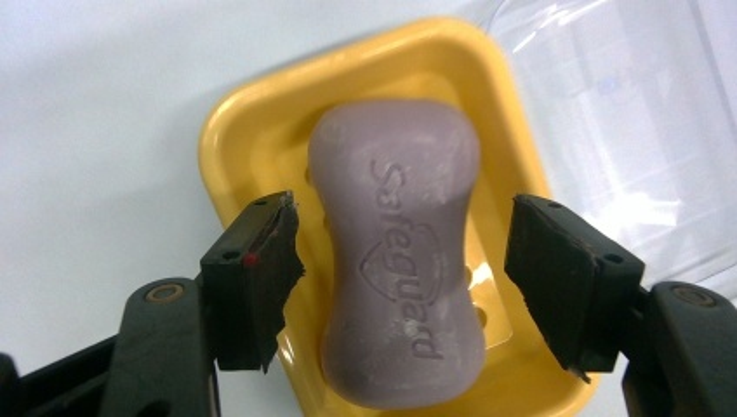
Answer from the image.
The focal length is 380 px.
> Using depth, how far is the yellow soap dish located at (235, 148) from pixel (327, 30)? Tell me briefly. If something is missing from the image, reply not visible.
Somewhere around 61 mm.
> Under 200 mm from the camera, pixel (595, 185)? Return a boolean.
True
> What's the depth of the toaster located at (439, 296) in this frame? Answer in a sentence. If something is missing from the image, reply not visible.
not visible
> Locate the purple soap bar with one point. If something is missing from the image, reply not visible.
(400, 252)
